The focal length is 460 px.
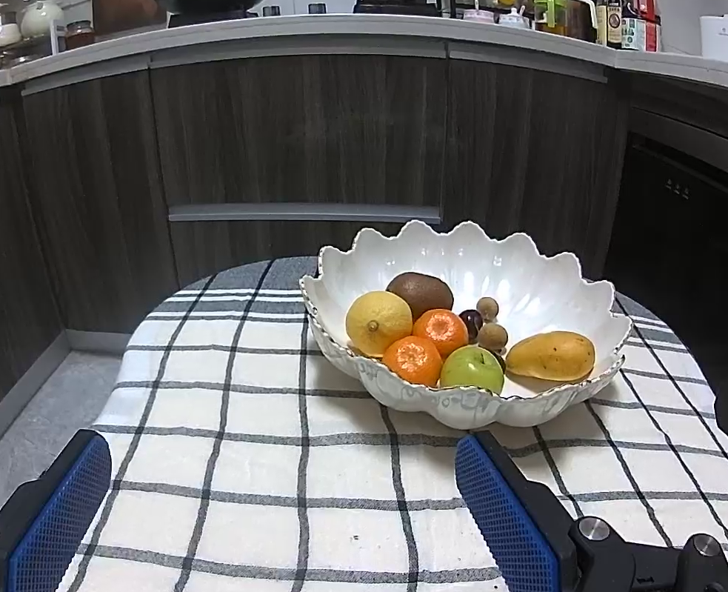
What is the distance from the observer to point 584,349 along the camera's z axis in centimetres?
32.4

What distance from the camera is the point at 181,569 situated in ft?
0.671

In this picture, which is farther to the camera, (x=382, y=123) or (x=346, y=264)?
(x=382, y=123)

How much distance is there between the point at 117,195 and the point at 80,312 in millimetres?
371

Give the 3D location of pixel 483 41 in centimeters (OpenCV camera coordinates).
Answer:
(24.7, -47.7, 75.1)

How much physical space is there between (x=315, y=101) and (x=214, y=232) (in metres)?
0.358

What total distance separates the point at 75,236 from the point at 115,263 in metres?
0.125

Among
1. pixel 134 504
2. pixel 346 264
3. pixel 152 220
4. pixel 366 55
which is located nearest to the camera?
pixel 134 504

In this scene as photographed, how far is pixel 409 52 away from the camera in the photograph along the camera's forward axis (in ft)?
2.557

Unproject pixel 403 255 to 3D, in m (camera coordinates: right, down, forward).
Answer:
(0.042, -0.043, 0.484)

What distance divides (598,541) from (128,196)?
1037 millimetres

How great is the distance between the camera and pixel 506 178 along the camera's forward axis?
2.958 feet

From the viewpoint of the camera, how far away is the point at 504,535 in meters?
0.082

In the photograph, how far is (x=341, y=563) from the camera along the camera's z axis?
223 millimetres

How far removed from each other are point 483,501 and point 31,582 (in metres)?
0.095

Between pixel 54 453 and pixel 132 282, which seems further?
pixel 132 282

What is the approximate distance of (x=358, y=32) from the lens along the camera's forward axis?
29.31 inches

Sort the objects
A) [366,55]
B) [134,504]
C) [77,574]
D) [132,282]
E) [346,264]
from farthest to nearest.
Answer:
1. [132,282]
2. [366,55]
3. [346,264]
4. [134,504]
5. [77,574]

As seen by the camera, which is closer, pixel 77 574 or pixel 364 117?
pixel 77 574

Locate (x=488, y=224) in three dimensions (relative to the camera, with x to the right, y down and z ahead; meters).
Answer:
(0.271, -0.152, 0.950)

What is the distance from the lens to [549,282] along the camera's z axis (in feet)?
1.465

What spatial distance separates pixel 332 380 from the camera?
0.368m

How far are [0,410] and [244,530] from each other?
95.8 centimetres
